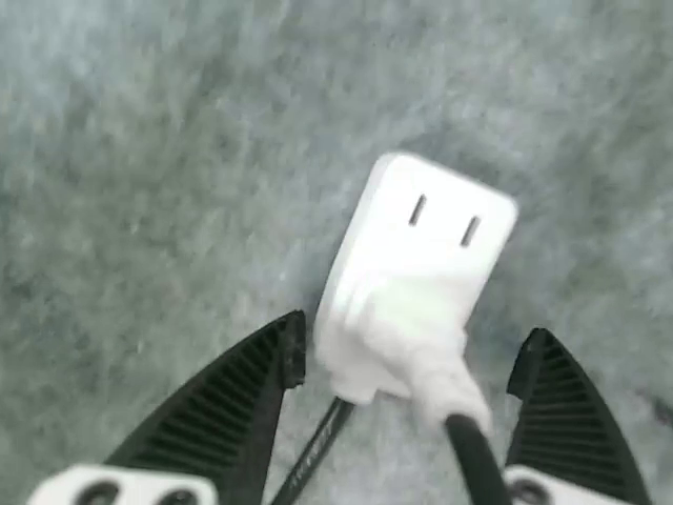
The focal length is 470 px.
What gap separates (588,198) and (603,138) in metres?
0.014

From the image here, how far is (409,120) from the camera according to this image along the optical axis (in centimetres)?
11.1

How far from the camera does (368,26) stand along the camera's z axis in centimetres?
10.6

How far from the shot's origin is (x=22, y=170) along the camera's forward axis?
0.371 ft

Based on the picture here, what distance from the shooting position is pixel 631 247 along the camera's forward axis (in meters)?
0.118

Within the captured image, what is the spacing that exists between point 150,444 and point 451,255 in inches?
2.81

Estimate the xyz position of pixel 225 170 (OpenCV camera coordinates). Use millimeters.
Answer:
(-29, -19, 113)

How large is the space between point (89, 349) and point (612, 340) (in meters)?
0.135

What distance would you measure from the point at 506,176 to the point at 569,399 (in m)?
0.052

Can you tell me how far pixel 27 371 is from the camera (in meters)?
0.124

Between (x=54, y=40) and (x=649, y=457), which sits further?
(x=649, y=457)

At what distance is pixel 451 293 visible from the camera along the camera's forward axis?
0.110 metres

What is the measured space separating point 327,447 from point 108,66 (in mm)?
109

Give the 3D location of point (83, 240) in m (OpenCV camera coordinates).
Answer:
(-0.065, -0.003, 0.117)

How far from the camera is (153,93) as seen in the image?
10.9 cm

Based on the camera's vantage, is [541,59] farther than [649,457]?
No

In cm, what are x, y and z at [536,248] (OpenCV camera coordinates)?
(4.7, -0.1, 11.8)

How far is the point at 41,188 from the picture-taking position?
0.114 meters

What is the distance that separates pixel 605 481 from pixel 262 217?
86 millimetres

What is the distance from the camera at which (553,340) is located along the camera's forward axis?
0.345 ft

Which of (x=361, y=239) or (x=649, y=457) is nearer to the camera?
(x=361, y=239)
